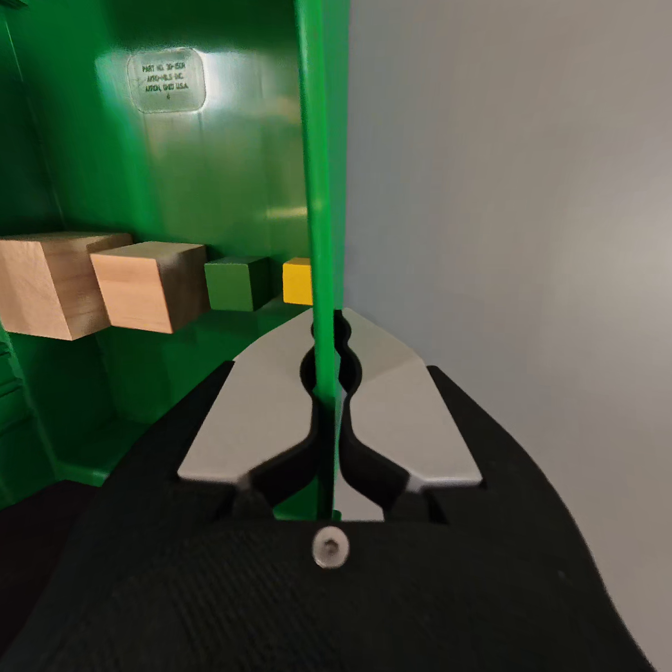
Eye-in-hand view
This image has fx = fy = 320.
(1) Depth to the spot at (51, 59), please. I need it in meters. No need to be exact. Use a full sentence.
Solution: The range from the camera to the spot at (51, 59) is 0.16 m.
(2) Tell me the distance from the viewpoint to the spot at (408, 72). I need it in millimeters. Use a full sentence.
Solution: The spot at (408, 72) sits 135 mm from the camera.
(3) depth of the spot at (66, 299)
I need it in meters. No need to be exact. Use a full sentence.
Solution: From where the picture was taken, the spot at (66, 299) is about 0.15 m away.
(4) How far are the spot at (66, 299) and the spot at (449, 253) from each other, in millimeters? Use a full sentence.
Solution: The Euclidean distance from the spot at (66, 299) to the spot at (449, 253) measures 195 mm.
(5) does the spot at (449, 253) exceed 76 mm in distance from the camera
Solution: yes
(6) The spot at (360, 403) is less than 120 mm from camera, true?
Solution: yes
